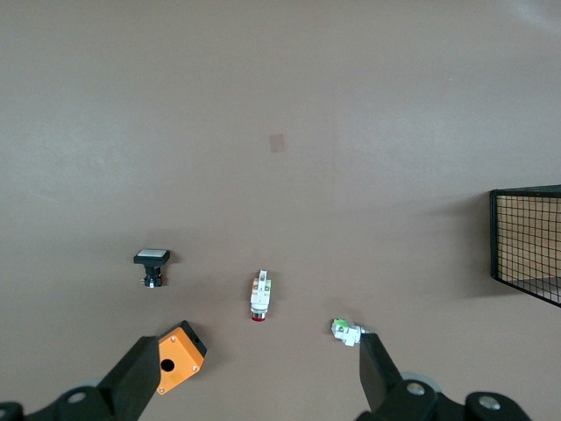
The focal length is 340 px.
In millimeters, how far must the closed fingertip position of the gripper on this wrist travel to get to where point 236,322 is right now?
458

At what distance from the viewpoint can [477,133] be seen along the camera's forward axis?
577 millimetres

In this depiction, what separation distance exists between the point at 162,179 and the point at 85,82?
0.200m

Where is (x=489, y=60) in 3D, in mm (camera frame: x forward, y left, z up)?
(566, -347, 258)

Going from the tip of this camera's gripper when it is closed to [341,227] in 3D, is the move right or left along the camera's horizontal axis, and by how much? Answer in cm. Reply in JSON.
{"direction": "right", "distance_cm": 11.0}

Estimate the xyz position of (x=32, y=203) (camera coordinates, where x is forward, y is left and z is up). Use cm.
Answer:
(57.0, 42.4, 1.8)

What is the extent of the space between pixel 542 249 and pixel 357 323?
0.312 m

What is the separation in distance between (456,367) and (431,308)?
0.122 metres

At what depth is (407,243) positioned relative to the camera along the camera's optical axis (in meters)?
0.591

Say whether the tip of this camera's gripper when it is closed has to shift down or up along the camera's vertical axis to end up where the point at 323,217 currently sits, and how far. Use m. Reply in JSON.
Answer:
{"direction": "up", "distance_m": 0.058}

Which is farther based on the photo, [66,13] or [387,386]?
[66,13]

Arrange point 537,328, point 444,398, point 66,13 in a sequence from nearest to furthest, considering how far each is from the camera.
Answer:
point 444,398, point 66,13, point 537,328

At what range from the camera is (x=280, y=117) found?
22.30 inches

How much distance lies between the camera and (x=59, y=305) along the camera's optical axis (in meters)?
0.587

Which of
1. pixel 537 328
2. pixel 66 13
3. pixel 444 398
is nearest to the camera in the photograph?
pixel 444 398

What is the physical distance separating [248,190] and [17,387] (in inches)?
21.12

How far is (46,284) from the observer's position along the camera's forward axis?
58.3cm

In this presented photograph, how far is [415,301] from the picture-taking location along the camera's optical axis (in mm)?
600

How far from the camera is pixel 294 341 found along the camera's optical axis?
60.3 centimetres

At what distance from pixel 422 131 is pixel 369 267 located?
0.817ft

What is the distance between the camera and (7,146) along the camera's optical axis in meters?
0.560

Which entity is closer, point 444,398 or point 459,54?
point 444,398

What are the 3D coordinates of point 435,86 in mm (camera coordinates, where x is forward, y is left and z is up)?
(568, -256, 215)

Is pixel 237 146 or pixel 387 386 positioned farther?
pixel 237 146

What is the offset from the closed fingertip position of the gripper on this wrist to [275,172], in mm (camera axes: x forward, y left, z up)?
(411, 2, 133)

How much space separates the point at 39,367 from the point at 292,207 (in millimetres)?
530

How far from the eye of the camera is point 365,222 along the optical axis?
586mm
